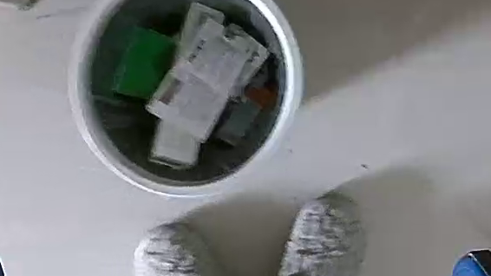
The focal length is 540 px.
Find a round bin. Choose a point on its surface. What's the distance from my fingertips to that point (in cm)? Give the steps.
Where the fingertips would meet: pixel (233, 246), depth ~ 12.9 cm
Round bin: pixel (117, 128), depth ~ 60.7 cm
Ahead = object depth - fingertip depth = 60.7 - 12.9 = 47.8 cm
Right of the fingertips ~ -13.0 cm
Down from the fingertips ~ -0.3 cm
Total distance = sqrt(ahead**2 + right**2 + down**2) = sqrt(47.8**2 + (-13.0)**2 + (-0.3)**2) = 49.5 cm
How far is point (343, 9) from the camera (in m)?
0.81
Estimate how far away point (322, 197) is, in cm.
80.3
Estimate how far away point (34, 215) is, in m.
0.84
